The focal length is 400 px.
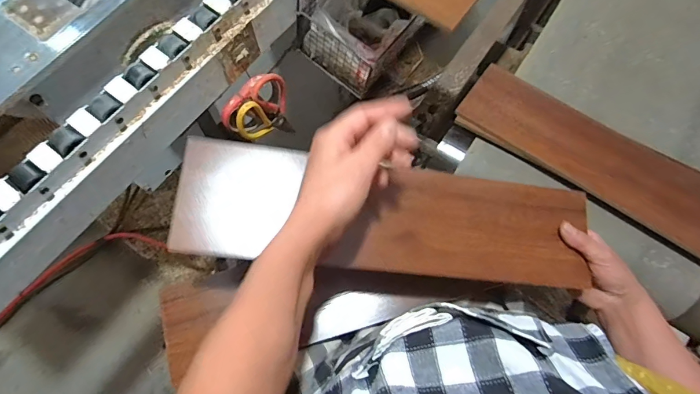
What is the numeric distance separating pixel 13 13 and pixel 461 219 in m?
0.558

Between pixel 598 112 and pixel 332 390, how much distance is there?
2.141 ft

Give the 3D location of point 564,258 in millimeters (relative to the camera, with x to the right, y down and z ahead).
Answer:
(256, 73, 467)

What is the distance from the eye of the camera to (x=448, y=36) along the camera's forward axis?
4.999 ft

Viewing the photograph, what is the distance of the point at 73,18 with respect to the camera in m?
0.465

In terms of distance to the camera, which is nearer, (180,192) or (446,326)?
(446,326)

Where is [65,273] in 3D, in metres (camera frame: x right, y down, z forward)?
(-0.885, 0.240, 1.256)

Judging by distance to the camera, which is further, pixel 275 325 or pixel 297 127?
pixel 297 127

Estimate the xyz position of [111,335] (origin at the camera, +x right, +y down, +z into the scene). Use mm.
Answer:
(-769, 449, 1292)

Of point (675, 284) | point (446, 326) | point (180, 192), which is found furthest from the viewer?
point (675, 284)

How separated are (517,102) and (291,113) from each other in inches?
18.15

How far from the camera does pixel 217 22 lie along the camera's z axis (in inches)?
18.60

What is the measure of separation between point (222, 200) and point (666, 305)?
26.65 inches

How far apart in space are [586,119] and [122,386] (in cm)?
149.2

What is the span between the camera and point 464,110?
2.115 feet

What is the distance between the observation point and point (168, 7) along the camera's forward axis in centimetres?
54.1

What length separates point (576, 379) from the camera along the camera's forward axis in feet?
0.879

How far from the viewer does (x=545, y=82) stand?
712mm

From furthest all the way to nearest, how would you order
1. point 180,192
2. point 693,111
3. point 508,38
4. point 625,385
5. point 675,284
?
point 508,38
point 693,111
point 675,284
point 180,192
point 625,385

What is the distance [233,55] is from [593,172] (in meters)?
0.559

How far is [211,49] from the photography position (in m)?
0.483

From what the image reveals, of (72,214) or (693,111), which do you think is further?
(693,111)

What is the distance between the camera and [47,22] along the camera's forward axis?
46.1 centimetres
